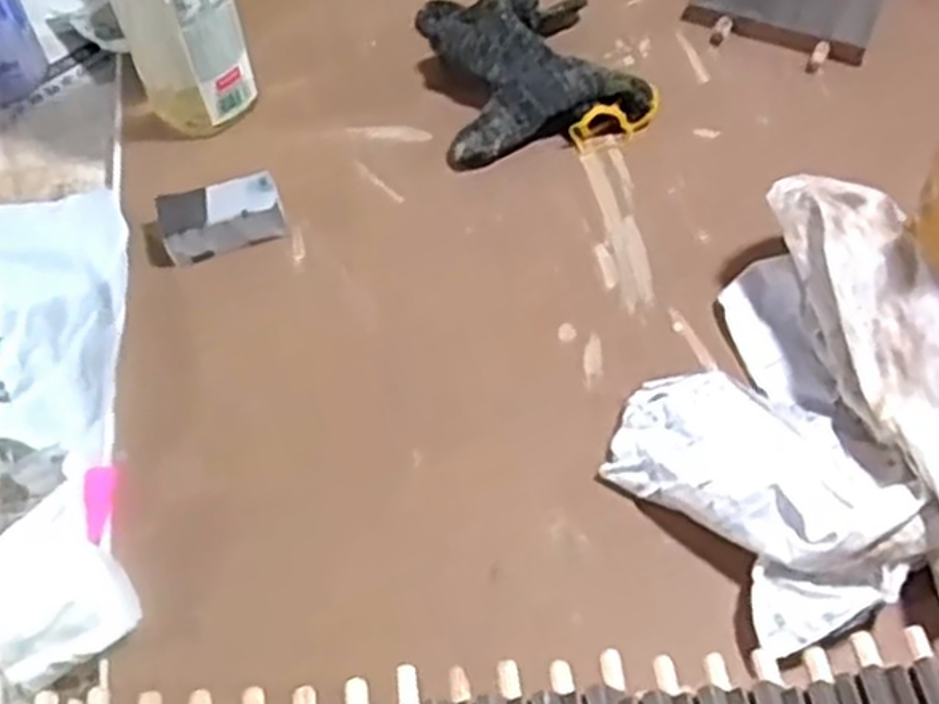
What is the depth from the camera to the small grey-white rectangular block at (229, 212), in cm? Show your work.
Opposite edges: (158, 233), (281, 204)
Physical span across the view ≈ 7.2 cm
Span in the image = √((281 − 158)² + (233 − 204)²) = 126 px
Focal length ≈ 1050 px
Distance = focal length × physical span ÷ span in the image = 1050 × 7.2 ÷ 126 = 60.0 cm
